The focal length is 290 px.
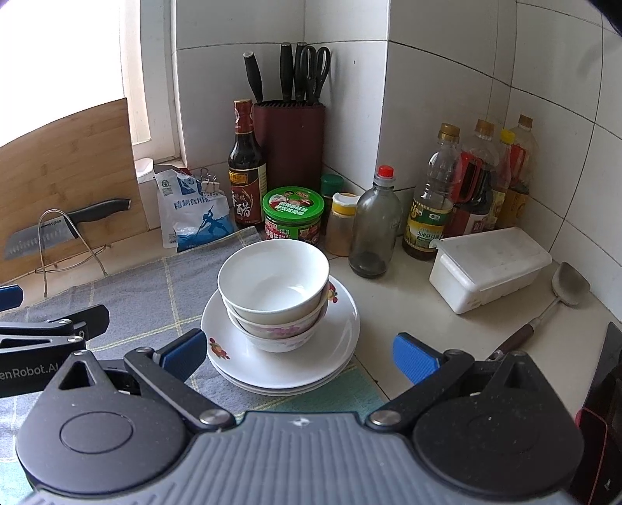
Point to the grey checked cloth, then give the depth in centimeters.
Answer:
[128, 295], 42.3 centimeters

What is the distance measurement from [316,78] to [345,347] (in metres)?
0.468

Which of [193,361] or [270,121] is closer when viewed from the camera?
[193,361]

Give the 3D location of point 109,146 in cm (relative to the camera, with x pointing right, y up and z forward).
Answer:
(-35.1, 22.3, 41.4)

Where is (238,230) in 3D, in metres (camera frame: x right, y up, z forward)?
(-0.129, 0.077, 0.583)

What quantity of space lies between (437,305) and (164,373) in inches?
17.24

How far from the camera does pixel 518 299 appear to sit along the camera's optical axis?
433 mm

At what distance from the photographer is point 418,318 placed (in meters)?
0.406

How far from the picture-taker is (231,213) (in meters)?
0.582

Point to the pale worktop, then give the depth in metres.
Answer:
(404, 307), 0.424 metres

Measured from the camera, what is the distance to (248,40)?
0.445 m

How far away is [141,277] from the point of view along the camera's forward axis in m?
0.461

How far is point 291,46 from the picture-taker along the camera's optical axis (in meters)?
0.487

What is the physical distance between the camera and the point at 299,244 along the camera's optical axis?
13.78 inches

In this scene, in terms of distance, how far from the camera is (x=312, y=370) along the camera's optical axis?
0.317 meters

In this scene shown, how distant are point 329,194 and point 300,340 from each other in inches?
12.19

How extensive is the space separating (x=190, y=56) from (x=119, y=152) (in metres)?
0.230

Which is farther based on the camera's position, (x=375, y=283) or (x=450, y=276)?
(x=375, y=283)

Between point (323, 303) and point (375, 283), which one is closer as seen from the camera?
point (323, 303)
